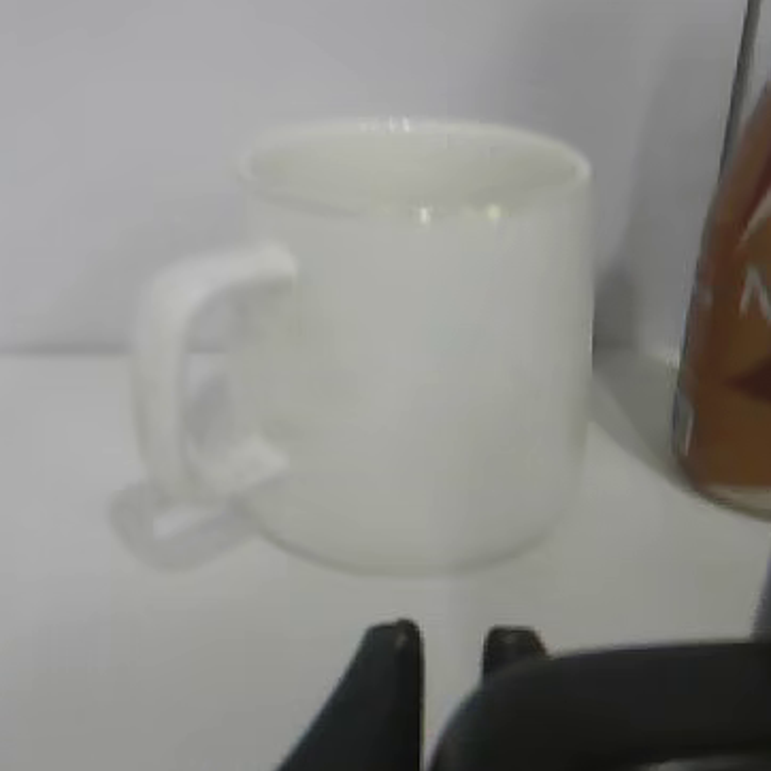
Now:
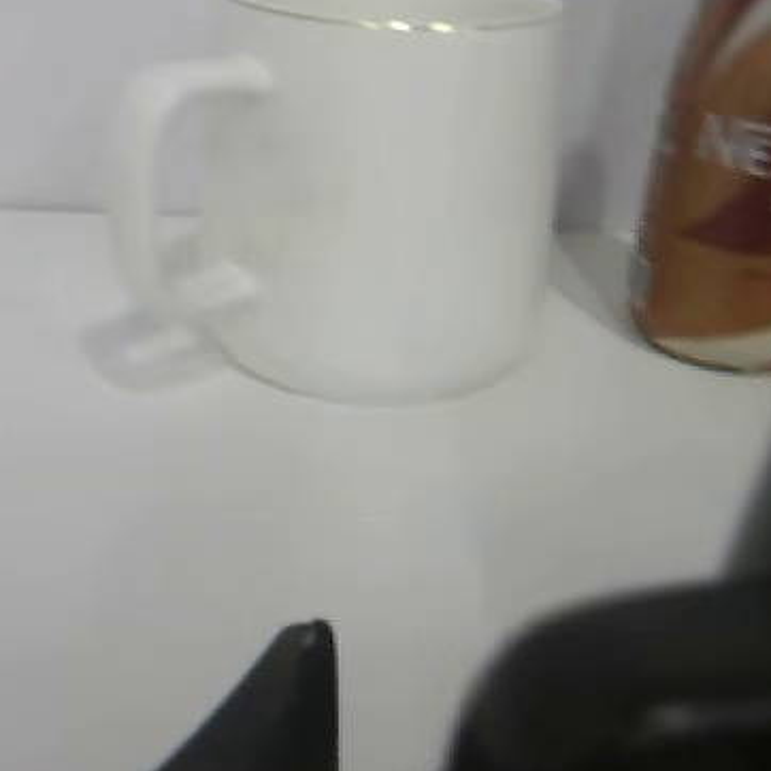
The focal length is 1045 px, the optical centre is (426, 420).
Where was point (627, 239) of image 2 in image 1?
[668, 360]
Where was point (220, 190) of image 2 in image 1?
[247, 369]
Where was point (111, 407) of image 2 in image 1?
[140, 594]
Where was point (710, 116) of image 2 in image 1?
[751, 269]
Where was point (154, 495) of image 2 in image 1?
[182, 704]
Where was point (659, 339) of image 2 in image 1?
[708, 486]
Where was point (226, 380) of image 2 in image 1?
[258, 554]
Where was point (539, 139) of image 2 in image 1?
[573, 303]
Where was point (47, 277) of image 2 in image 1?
[79, 435]
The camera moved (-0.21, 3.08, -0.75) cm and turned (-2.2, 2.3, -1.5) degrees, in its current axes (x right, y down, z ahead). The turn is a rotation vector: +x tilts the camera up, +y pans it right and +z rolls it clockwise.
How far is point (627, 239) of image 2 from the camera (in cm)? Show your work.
Match in image 1: (668, 360)
Lens distortion: small
With the camera's turn undone = (668, 360) rotated by (2.2, -2.3, 1.5) degrees = (627, 326)
Shift in y = 326 - 239 = 87 px
Pixels from centre = 326 - 420 = -94 px
Depth = (focal length * move down - pixels from centre * move ahead) / shift = (1045 * 3.08 - (-94) * (-0.75)) / 87 = (3218.6 - 70.5) / 87 = 3148.1 / 87 = 36.2 cm
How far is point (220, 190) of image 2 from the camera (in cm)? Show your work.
Match in image 1: (247, 369)
Lens distortion: small
With the camera's turn undone = (247, 369) rotated by (2.2, -2.3, 1.5) degrees = (205, 323)
Shift in y = 323 - 190 = 133 px
Pixels from centre = 323 - 420 = -97 px
Depth = (focal length * move down - pixels from centre * move ahead) / shift = (1045 * 3.08 - (-97) * (-0.75)) / 133 = (3218.6 - 72.75) / 133 = 3145.85 / 133 = 23.7 cm
